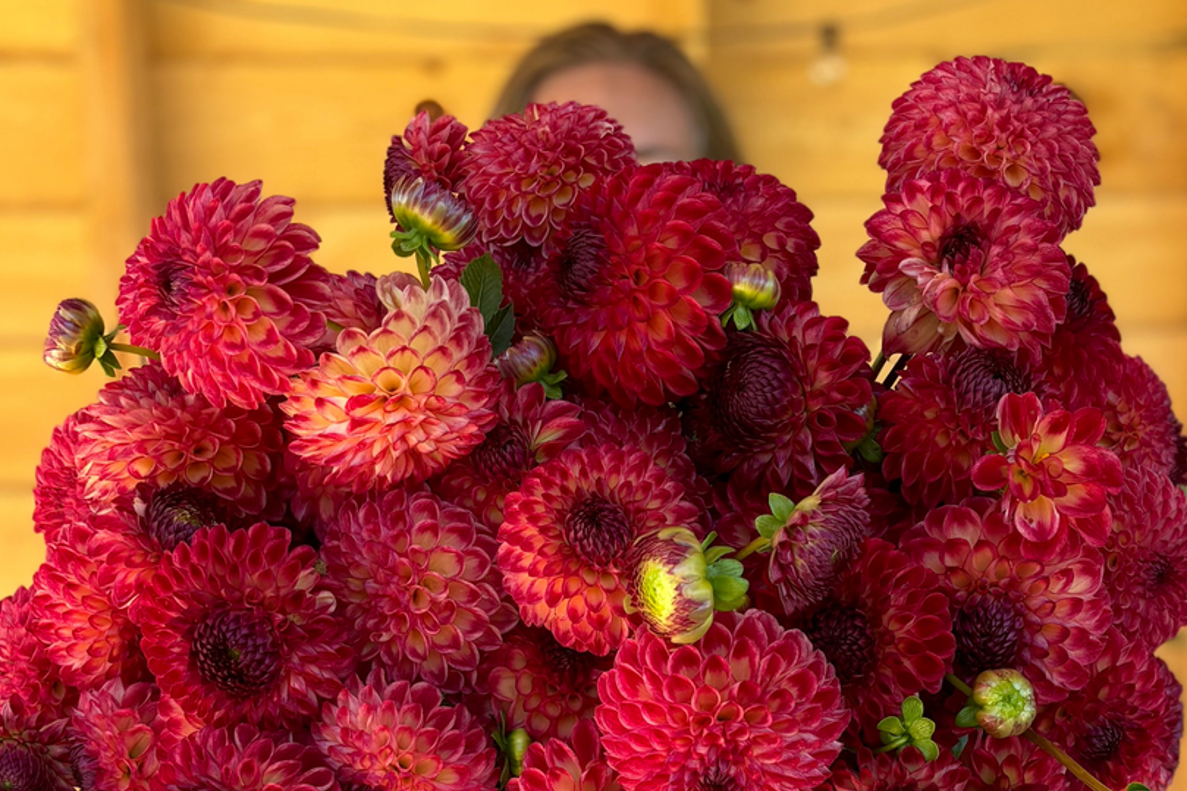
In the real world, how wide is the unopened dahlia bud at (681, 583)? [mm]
approx. 43 mm
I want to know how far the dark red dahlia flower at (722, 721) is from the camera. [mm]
approx. 694 mm
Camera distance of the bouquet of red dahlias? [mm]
approx. 716 mm
